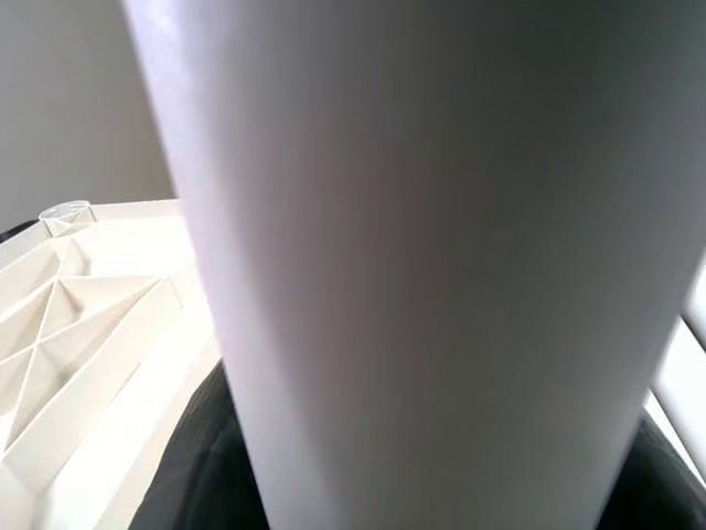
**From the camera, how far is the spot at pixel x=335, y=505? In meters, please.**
0.063

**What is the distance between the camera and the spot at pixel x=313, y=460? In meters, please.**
0.060

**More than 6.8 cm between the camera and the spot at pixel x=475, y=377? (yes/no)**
No.

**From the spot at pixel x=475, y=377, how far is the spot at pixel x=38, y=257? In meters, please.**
0.485

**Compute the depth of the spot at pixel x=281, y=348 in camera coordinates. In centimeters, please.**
5.3

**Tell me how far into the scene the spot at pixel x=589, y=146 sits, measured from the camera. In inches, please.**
1.6

